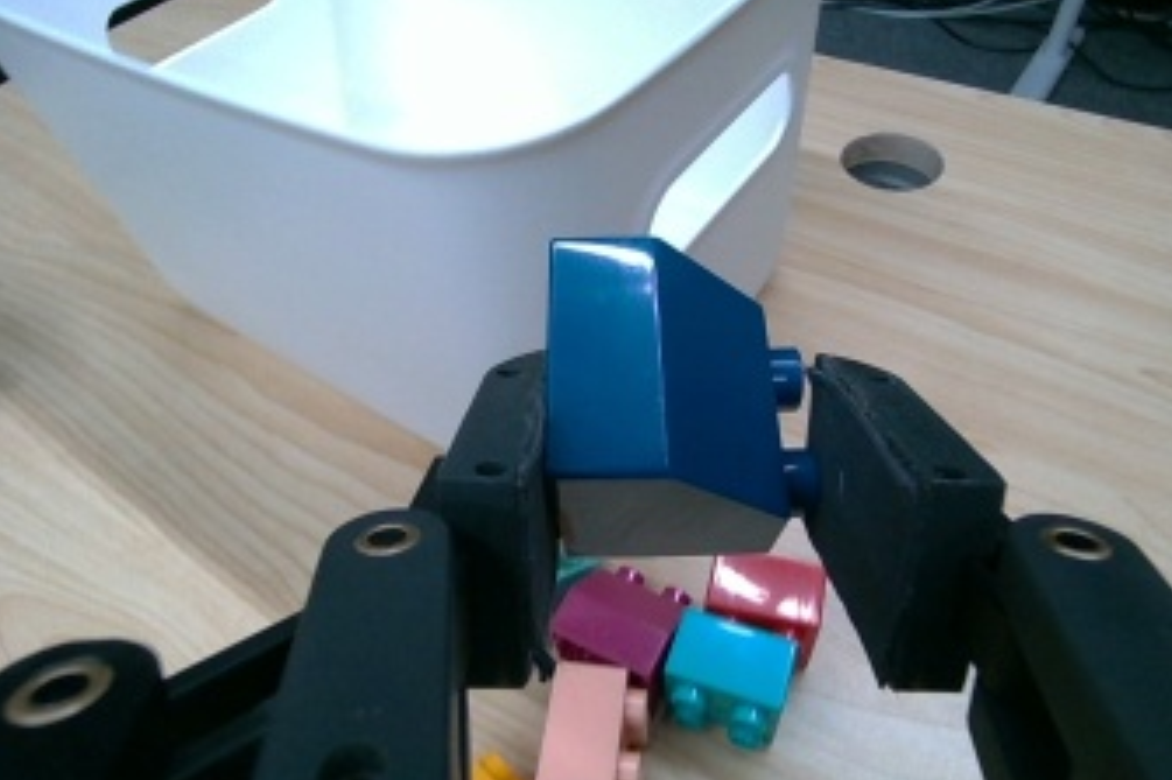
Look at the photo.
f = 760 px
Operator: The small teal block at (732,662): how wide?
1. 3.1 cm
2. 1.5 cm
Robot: 1
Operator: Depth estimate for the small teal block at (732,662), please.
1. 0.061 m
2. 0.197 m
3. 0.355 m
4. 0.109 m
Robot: 2
